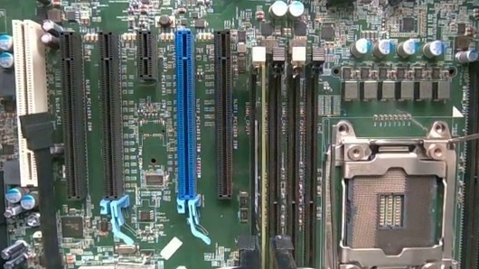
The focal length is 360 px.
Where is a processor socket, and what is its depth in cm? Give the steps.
Location: (394, 220)
Opposite edges: (335, 207), (454, 207)
Apparent size = 454 - 335 = 119 px
True size ≈ 7.0 cm
Depth = focal length * true size / apparent size = 360 * 7.0 / 119 = 21.2 cm
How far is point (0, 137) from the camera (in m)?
0.196
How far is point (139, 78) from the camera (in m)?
0.187
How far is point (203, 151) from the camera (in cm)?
20.1
